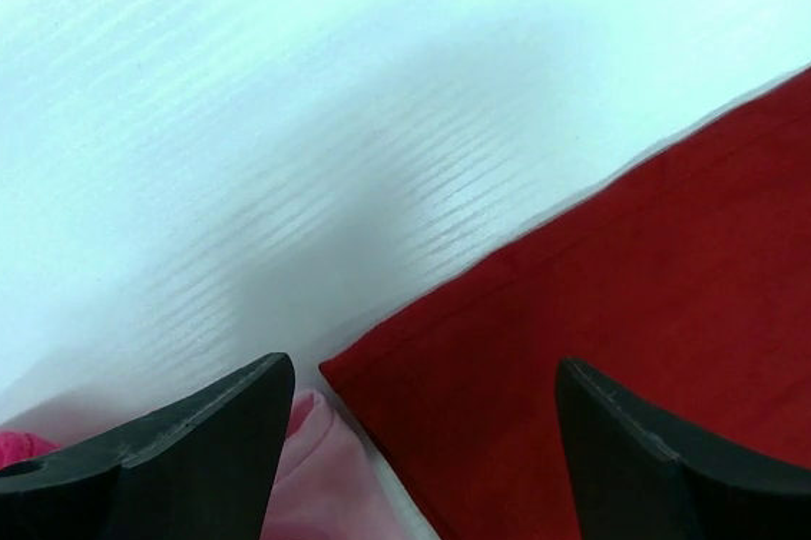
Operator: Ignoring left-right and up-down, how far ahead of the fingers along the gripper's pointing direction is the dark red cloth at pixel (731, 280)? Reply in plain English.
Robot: In the pointing direction, the distance still to close between the jaws and the dark red cloth at pixel (731, 280) is 37 millimeters.
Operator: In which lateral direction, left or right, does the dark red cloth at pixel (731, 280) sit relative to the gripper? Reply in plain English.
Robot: To grasp the dark red cloth at pixel (731, 280), the jaws have to slide right.
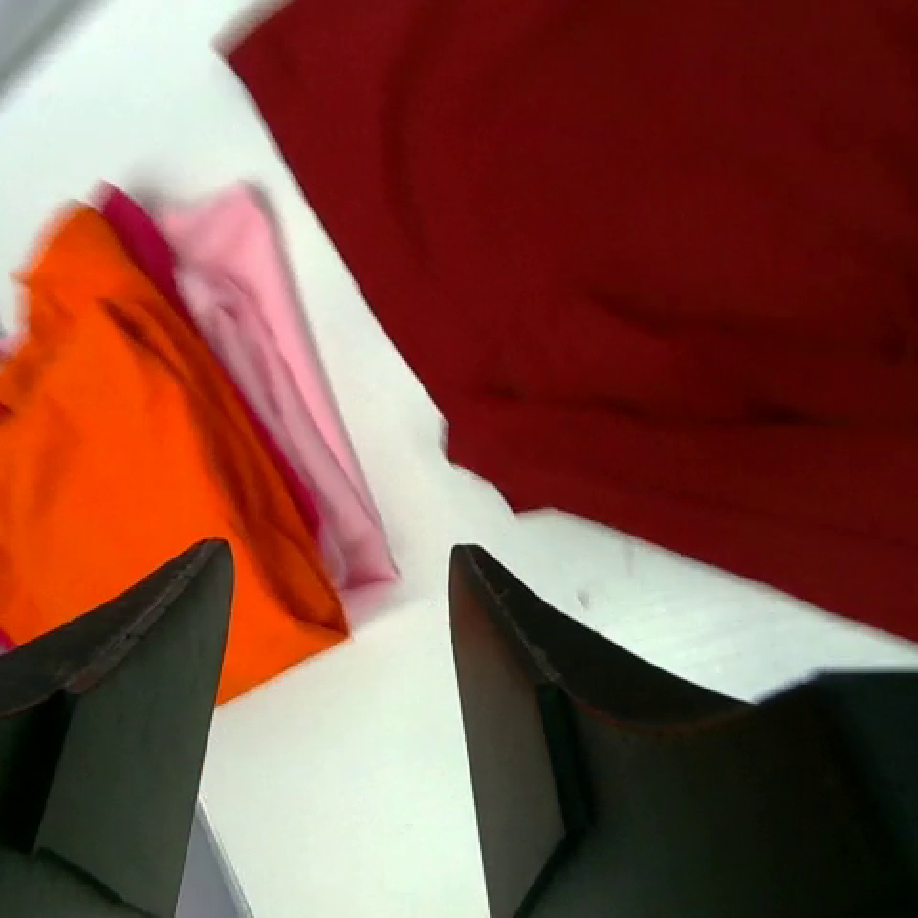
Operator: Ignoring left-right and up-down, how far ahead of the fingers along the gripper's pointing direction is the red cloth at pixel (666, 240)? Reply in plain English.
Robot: In the pointing direction, the distance still to close between the jaws and the red cloth at pixel (666, 240) is 160 millimeters.
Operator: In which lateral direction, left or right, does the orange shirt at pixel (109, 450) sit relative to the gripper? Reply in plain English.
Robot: To grasp the orange shirt, the jaws have to slide left.
